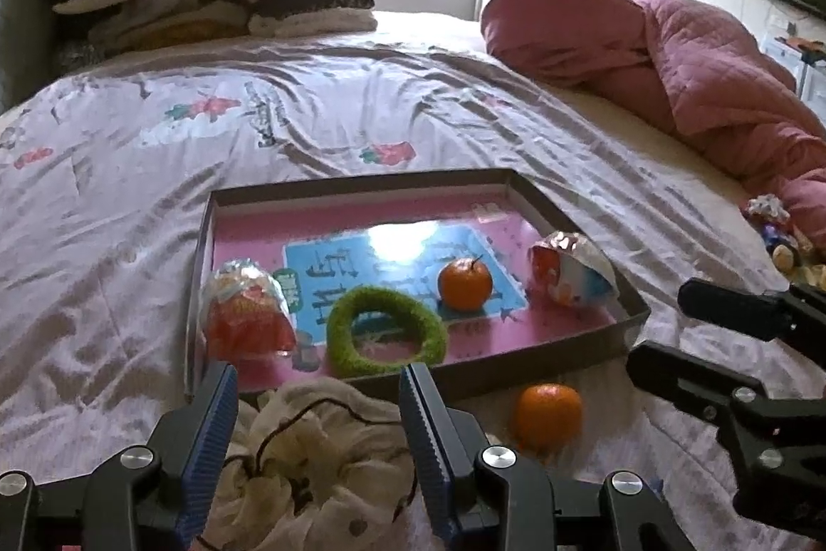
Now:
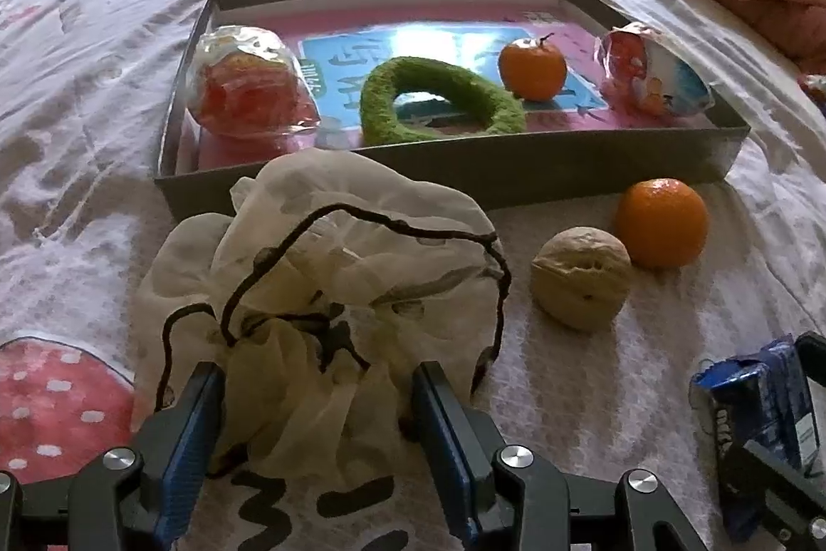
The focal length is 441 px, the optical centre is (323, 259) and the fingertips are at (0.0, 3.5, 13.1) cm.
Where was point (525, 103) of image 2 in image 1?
[454, 319]
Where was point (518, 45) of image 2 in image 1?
[454, 268]
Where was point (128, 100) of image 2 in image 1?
[144, 291]
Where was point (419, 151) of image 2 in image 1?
[365, 381]
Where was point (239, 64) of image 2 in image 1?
[240, 307]
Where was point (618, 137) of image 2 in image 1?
[519, 352]
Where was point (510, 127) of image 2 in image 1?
[433, 354]
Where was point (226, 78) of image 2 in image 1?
[231, 317]
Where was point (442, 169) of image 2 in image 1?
[380, 391]
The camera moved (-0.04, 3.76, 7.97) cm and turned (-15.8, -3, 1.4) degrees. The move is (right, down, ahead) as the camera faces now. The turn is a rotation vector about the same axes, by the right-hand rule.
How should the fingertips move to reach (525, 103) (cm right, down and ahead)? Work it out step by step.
Same point in image 1: (454, 319)
Lens distortion: too large to triangulate
Depth by eye ≈ 20.7 cm
Right of the camera ≈ 10.8 cm
Down from the camera ≈ -8.4 cm
From the fingertips = (right, down, depth) - fingertips = (10.8, -8.4, 20.7) - (0.0, 3.5, 13.1) = (10.8, -11.9, 7.6) cm
Between the fingers? no
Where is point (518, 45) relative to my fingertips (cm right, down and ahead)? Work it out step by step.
Same point in image 1: (454, 268)
Lens distortion: too large to triangulate
Depth by eye ≈ 19.6 cm
Right of the camera ≈ 10.3 cm
Down from the camera ≈ -11.3 cm
From the fingertips = (right, down, depth) - fingertips = (10.3, -11.3, 19.6) - (0.0, 3.5, 13.1) = (10.3, -14.8, 6.5) cm
Between the fingers? no
